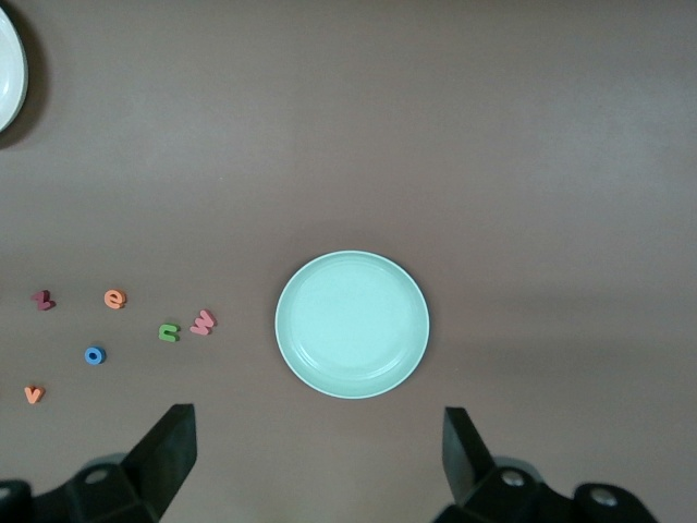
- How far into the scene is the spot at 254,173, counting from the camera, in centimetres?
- Roughly 54.0 cm from the viewpoint.
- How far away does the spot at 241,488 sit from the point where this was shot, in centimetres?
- That's 61.7 cm.
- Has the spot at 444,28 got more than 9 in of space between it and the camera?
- Yes
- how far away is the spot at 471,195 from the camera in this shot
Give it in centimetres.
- The depth is 53.1 cm.
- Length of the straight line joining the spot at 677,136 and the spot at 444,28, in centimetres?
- Close to 31.2 cm.
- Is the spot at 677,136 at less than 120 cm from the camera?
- Yes
